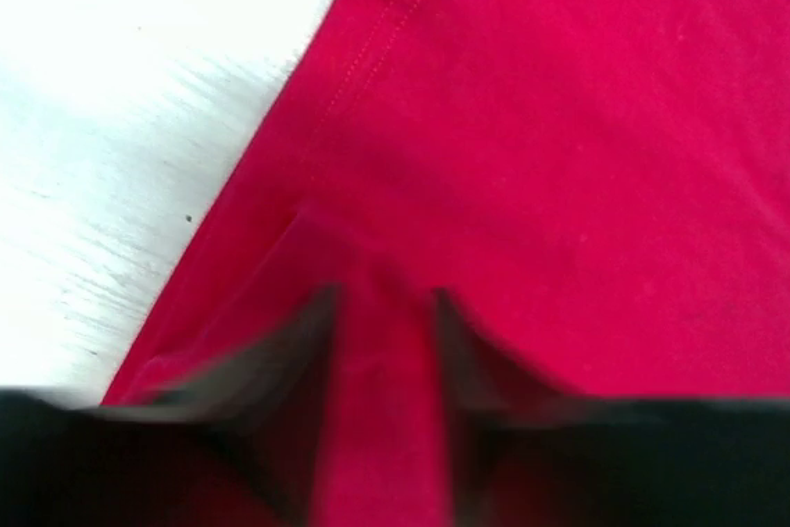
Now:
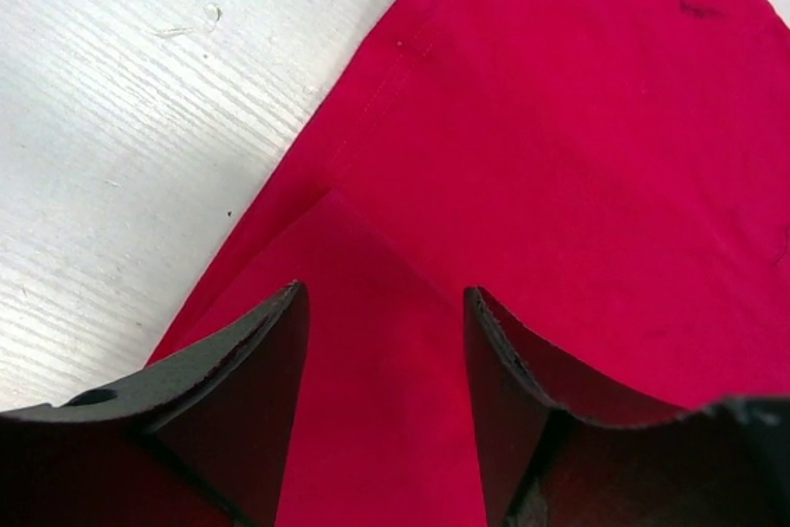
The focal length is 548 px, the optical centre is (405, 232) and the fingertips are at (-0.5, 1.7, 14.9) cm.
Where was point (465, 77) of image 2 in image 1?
[466, 32]
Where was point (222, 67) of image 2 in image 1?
[163, 41]
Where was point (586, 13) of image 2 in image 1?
out of view
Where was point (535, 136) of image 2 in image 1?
[550, 101]
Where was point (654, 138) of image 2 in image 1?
[691, 94]
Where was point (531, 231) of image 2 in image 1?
[545, 215]
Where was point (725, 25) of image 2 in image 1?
out of view
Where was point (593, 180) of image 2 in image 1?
[618, 149]
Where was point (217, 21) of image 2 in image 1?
out of view
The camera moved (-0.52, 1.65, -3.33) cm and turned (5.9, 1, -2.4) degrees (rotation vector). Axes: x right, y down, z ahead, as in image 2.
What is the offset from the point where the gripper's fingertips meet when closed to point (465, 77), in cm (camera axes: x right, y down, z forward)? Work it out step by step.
Match in image 1: (466, 32)
Lens distortion: small
With the camera's turn undone = (466, 32) rotated by (-5.9, -1, 2.4) degrees = (461, 97)
Shift in y = 97 - 77 = 20 px
Pixels from centre = 97 - 232 = -135 px
Depth = (focal length * move down - pixels from centre * move ahead) / shift = (548 * 1.65 - (-135) * (-3.33)) / 20 = (904.2 - 449.55) / 20 = 454.65 / 20 = 22.7 cm
Right of the camera = (x - centre x) * depth / focal length = (465 - 405) * 22.7 / 548 = 2.5 cm
Down from the camera = (y - centre y) * depth / focal length = (77 - 232) * 22.7 / 548 = -6.4 cm
From the fingertips = (right, down, depth) - fingertips = (2.5, -6.4, 22.7) - (-0.5, 1.7, 14.9) = (3.0, -8.1, 7.8) cm
Is that point where the fingertips would close? no
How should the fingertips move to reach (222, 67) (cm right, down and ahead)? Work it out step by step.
Match in image 1: (163, 41)
Lens distortion: small
With the camera's turn undone = (163, 41) rotated by (-5.9, -1, 2.4) degrees = (166, 91)
Shift in x = 166 - 222 = -56 px
Pixels from centre = 166 - 405 = -239 px
Depth = (focal length * move right - pixels from centre * move ahead) / shift = (548 * (-0.52) - (-239) * (-3.33)) / (-56) = (-284.96 - 795.87) / (-56) = -1080.83 / (-56) = 19.3 cm
Right of the camera = (x - centre x) * depth / focal length = (222 - 405) * 19.3 / 548 = -6.4 cm
Down from the camera = (y - centre y) * depth / focal length = (67 - 232) * 19.3 / 548 = -5.8 cm
From the fingertips = (right, down, depth) - fingertips = (-6.4, -5.8, 19.3) - (-0.5, 1.7, 14.9) = (-5.9, -7.5, 4.4) cm
Is that point where the fingertips would close? no
